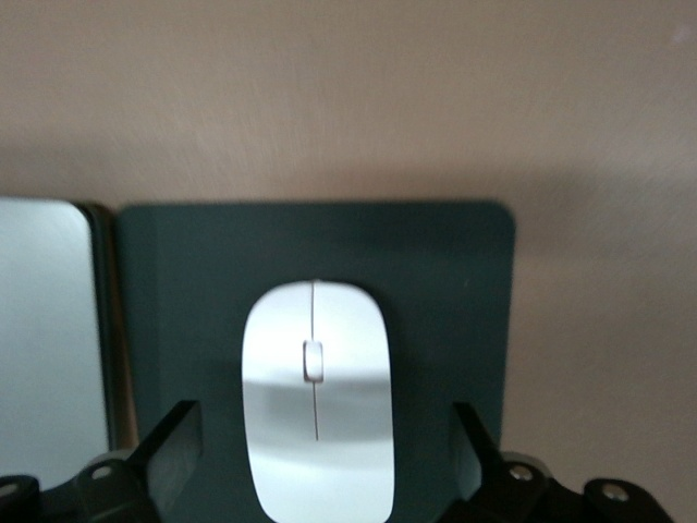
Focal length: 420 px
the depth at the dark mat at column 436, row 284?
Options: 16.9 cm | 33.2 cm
16.9 cm
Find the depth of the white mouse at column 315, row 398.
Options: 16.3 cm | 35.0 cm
16.3 cm
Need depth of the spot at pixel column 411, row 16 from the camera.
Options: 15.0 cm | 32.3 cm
15.0 cm
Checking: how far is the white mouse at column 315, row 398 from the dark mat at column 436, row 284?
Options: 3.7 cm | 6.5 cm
6.5 cm
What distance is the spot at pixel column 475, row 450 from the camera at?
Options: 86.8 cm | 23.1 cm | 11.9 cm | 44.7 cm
11.9 cm
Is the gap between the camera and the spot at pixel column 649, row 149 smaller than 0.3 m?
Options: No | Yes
Yes
